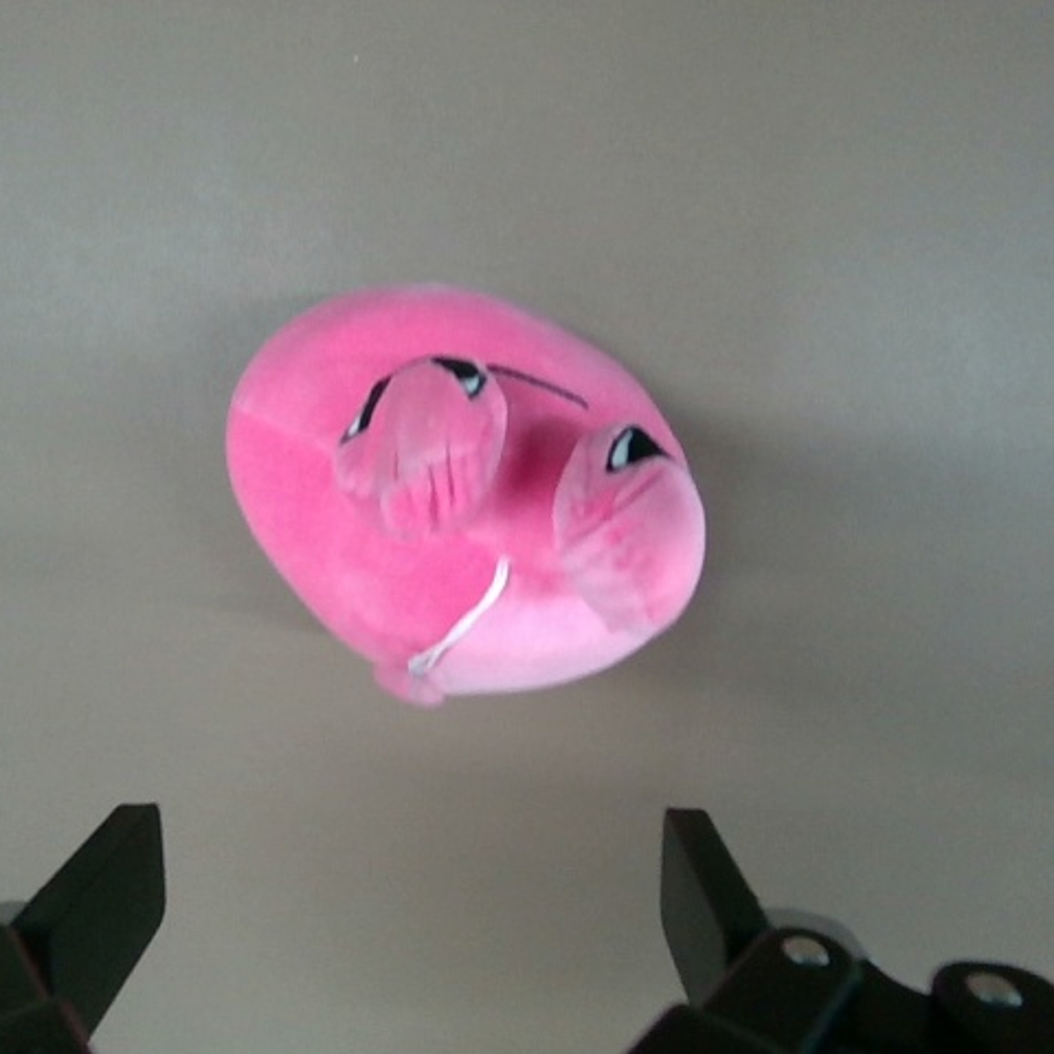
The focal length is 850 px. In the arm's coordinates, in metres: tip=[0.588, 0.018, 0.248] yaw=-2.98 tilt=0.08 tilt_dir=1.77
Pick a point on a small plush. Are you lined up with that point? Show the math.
Small plush: pixel (466, 488)
Going straight down, the gripper lands at: (434, 662)
Gap right in the picture ≈ 0.012 m
Gap up in the picture ≈ 0.065 m
Picture right, in the arm's axes = (cos(yaw), sin(yaw)) = (cos(-2.98), sin(-2.98)) = (-0.987, -0.161)
Picture up, in the arm's axes = (-sin(yaw), cos(yaw)) = (0.161, -0.987)
Move = gap right × picture right + gap up × picture up = 0.012 × (-0.987, -0.161) + 0.065 × (0.161, -0.987) = (-0.001, -0.066) m
New position = tip + move = (0.588, 0.018) + (-0.001, -0.066) = (0.587, -0.048) m
Length of the move = √((-0.001)² + (-0.066)²) = 0.066 m
Lined up (within 0.02 m)? 0.066 ≥ 0.02, so no
